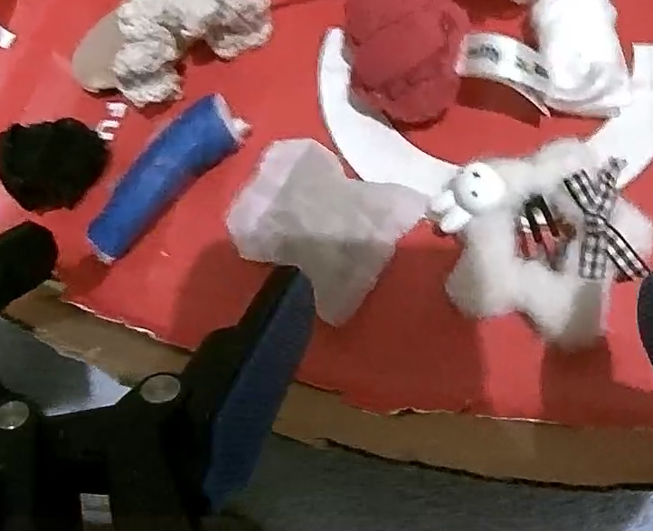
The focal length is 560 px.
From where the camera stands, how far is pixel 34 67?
0.250 metres

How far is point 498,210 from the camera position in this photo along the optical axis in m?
0.151

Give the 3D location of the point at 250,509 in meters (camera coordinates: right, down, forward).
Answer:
(-0.029, 0.081, 0.171)

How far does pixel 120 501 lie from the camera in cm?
6.6

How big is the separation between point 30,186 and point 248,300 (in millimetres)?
110

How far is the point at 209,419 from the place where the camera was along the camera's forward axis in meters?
0.080

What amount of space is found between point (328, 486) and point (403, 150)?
0.368 feet

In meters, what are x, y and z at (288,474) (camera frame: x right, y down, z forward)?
(-0.015, 0.067, 0.170)

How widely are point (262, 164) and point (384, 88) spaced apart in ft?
0.155

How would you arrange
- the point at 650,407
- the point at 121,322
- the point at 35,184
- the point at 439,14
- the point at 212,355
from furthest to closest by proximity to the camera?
1. the point at 35,184
2. the point at 121,322
3. the point at 439,14
4. the point at 650,407
5. the point at 212,355

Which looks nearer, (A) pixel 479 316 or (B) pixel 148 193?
(A) pixel 479 316

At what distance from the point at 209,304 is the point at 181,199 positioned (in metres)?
0.045

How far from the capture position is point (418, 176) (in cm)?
17.8

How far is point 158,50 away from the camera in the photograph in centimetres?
20.2

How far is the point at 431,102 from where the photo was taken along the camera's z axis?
164 mm

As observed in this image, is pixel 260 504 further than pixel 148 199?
No

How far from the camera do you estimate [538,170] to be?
15.0 centimetres

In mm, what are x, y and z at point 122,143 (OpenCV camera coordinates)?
(-92, -48, 233)

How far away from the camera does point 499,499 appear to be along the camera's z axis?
5.72 inches

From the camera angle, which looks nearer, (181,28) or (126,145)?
(181,28)

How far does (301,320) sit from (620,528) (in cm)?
10.7

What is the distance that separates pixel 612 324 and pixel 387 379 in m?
0.066

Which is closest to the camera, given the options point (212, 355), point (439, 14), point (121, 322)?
point (212, 355)
